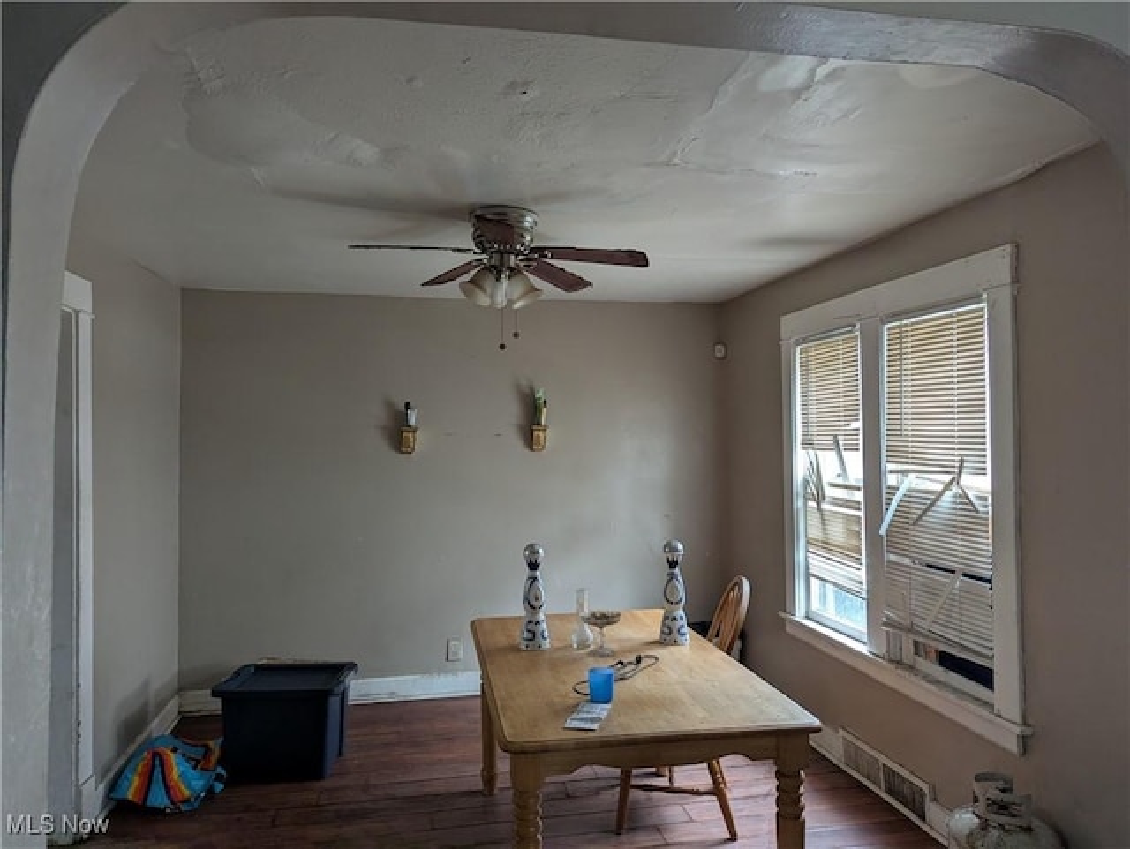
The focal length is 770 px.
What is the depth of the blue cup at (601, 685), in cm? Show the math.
Edge pixels: (601, 666), (601, 704)
True span: about 11.0 cm
Span in pixels = 704 - 666 = 38 px
Depth = focal length * true span / span in pixels = 770 * 11.0 / 38 = 222.9 cm
